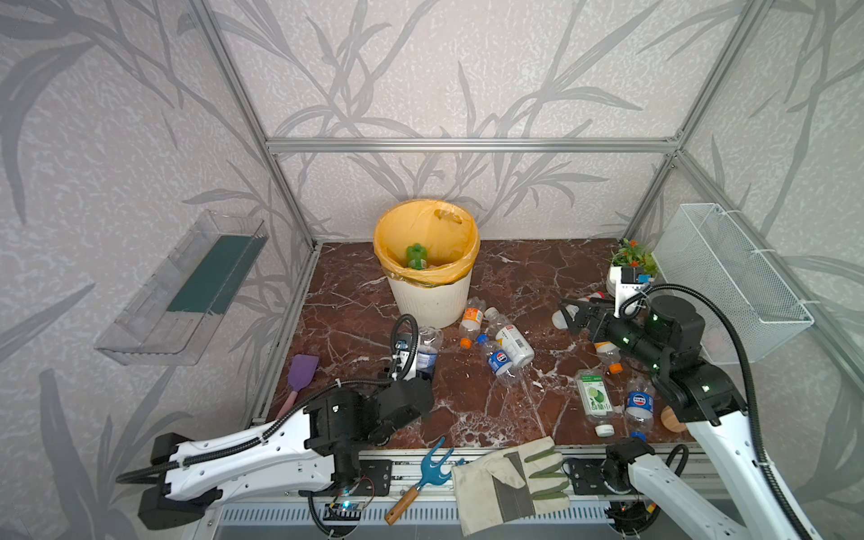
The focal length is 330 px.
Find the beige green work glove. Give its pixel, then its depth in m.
(523, 481), 0.736 m
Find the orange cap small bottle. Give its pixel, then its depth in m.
(469, 327), 0.984 m
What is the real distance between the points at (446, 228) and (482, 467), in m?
0.613
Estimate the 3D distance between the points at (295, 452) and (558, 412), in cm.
63.3
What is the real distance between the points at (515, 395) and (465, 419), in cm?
14.6
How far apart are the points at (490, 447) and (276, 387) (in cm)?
58.3
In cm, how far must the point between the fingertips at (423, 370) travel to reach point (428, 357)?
6.3
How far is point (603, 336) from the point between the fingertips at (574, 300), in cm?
10.4
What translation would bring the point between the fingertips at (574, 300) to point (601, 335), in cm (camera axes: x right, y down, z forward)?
1.7, 5.5, -8.8
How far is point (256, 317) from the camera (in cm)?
95.5
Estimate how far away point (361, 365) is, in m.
0.928
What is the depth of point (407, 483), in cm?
74.7
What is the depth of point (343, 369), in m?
0.923
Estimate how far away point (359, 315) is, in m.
1.035
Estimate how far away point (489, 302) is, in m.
1.062
